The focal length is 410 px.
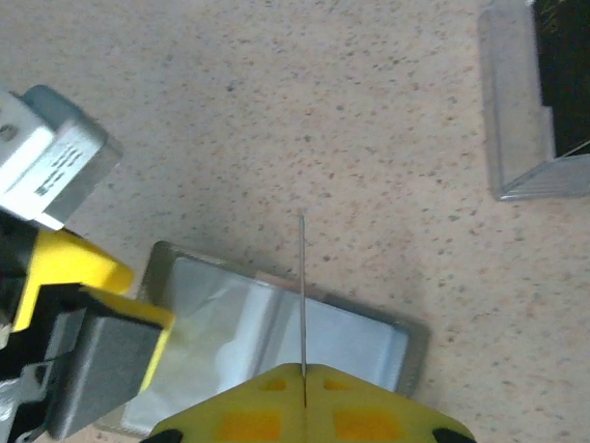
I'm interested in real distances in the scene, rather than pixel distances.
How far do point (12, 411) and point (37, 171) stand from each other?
0.274 feet

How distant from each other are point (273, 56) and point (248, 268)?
14.0cm

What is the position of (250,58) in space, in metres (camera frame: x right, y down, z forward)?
(-0.030, -0.110, 0.278)

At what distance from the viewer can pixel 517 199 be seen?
198 mm

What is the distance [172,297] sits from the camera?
0.248 metres

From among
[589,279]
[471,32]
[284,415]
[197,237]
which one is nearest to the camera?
[284,415]

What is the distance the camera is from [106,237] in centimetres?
29.4

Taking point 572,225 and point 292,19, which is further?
point 292,19

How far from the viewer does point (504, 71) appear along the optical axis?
213 mm

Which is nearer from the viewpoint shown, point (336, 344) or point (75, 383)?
point (75, 383)

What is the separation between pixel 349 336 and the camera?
0.204m

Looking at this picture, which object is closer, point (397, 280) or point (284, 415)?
point (284, 415)

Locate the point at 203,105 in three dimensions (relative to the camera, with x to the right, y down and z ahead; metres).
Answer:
(-0.063, -0.080, 0.285)

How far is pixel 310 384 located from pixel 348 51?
0.727ft

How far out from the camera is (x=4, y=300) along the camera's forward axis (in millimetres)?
144

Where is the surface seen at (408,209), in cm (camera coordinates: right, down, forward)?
(6.1, -0.7, 21.7)

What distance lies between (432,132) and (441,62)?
4.1 cm

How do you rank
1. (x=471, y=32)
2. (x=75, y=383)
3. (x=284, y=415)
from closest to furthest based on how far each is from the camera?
(x=284, y=415) < (x=75, y=383) < (x=471, y=32)

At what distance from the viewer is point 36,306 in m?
0.150

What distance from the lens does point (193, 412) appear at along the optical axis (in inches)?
2.68

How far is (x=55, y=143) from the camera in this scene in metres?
0.134

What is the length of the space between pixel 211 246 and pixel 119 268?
0.181 ft

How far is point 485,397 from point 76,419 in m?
0.179
